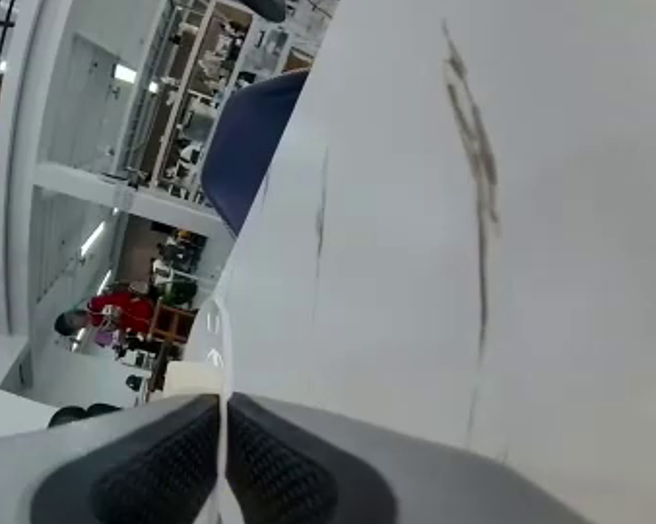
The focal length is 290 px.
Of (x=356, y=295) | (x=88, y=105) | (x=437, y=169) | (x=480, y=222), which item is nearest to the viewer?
(x=480, y=222)

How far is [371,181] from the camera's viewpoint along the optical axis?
6.67 inches

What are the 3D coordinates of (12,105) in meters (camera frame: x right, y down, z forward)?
(-2.546, -1.381, 1.326)

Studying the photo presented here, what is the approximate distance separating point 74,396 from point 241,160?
445.2cm

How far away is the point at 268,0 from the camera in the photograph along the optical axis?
38.58 inches

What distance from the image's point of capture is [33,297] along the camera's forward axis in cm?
236.5

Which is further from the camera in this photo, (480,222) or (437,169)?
(437,169)

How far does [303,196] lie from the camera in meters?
0.241

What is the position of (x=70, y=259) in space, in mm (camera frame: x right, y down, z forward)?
(-3574, -3, 3081)

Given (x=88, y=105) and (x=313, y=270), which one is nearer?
(x=313, y=270)

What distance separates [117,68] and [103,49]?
47.3 cm

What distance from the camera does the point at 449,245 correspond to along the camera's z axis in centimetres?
11.8

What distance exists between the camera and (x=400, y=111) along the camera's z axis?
160 mm

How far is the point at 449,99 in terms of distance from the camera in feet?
0.430

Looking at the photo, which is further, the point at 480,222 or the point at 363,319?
the point at 363,319

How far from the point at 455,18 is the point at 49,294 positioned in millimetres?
4857

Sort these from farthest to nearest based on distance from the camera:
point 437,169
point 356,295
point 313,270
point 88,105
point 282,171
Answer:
1. point 88,105
2. point 282,171
3. point 313,270
4. point 356,295
5. point 437,169

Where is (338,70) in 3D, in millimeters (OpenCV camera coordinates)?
(19, -169, 242)

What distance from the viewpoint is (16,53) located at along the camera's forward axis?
1.160m

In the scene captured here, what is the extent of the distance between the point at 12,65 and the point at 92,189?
1383 mm

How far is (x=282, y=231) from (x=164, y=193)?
106.96 inches

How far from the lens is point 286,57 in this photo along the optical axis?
239.1 centimetres

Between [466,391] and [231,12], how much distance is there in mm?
3117
